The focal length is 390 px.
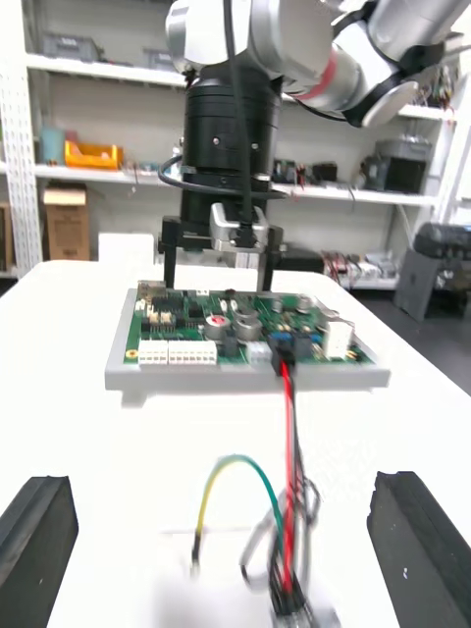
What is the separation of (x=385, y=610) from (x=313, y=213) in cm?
294.0

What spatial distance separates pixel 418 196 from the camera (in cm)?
278.0

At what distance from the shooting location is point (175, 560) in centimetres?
28.8

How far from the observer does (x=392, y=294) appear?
3201mm

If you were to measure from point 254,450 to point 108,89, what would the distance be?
2730mm

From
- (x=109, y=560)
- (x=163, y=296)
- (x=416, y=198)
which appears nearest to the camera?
(x=109, y=560)

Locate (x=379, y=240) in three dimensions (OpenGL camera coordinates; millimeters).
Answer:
(1224, 597, -3198)

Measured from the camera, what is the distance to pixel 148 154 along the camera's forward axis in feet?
8.752

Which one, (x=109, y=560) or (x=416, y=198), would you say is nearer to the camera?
(x=109, y=560)

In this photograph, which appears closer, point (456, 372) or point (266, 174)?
point (266, 174)

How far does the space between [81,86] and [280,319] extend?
2729mm

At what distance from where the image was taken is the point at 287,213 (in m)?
2.952

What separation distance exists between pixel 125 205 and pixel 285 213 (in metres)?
1.181

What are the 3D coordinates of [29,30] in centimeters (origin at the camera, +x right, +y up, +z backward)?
(-112.1, 156.4, -211.1)

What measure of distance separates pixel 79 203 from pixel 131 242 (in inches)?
16.16

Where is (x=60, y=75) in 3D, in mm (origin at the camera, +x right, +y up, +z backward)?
(-1078, 1492, -2388)

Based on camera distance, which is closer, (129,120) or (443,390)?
(443,390)

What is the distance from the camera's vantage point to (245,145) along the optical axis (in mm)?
323

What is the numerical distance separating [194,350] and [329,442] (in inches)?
9.40

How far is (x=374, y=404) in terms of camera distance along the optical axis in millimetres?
508

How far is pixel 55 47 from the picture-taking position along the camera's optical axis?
2076 millimetres

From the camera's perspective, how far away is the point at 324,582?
28.4cm

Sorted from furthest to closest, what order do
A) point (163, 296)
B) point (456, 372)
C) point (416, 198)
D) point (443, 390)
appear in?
point (416, 198) > point (456, 372) > point (443, 390) > point (163, 296)
